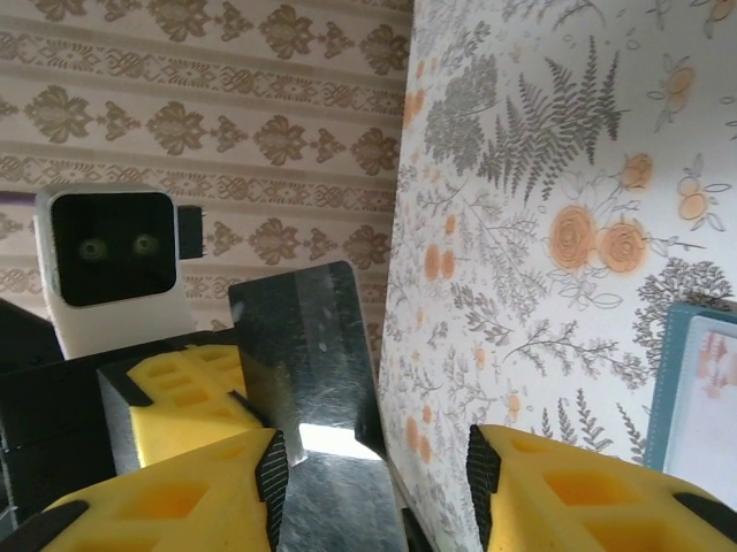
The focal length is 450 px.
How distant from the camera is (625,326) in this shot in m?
0.235

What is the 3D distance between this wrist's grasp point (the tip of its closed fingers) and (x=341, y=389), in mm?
15

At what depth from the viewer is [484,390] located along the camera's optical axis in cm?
37.1

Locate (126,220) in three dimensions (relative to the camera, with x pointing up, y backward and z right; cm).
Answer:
(2.1, -16.5, -9.1)

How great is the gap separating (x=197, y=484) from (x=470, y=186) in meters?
0.374

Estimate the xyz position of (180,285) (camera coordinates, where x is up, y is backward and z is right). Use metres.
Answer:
(-0.004, -0.186, -0.080)

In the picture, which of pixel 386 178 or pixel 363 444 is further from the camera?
pixel 386 178

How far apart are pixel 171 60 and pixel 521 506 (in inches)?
25.78

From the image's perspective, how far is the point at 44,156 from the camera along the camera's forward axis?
0.554m

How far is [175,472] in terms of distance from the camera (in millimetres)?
72

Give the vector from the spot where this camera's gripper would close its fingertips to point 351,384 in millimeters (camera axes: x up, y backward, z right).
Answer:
(11, -7, -6)

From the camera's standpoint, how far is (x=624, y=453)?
0.232 m

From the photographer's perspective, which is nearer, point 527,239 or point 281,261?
point 527,239

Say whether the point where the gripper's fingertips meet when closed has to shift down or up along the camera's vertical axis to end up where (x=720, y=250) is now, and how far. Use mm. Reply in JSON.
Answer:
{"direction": "up", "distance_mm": 46}

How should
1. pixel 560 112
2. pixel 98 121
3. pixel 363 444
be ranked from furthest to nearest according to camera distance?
pixel 98 121 > pixel 560 112 > pixel 363 444

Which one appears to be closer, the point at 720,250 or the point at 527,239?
the point at 720,250

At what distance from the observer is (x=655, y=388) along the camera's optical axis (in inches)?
8.21

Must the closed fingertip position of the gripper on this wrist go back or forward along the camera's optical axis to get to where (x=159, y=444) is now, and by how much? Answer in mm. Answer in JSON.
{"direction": "forward", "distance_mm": 25}

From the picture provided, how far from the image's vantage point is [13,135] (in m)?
0.542

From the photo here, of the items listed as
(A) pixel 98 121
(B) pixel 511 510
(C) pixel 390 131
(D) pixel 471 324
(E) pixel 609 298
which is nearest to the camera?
(B) pixel 511 510

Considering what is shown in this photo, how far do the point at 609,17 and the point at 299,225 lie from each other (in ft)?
1.544

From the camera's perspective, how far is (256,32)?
1.932 feet

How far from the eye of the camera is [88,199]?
156mm

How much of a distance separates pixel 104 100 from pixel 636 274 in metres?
0.617

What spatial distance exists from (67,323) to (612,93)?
286 millimetres

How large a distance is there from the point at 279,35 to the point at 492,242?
17.09 inches

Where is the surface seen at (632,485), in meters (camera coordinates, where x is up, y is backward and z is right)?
(-0.030, -0.064, 0.038)
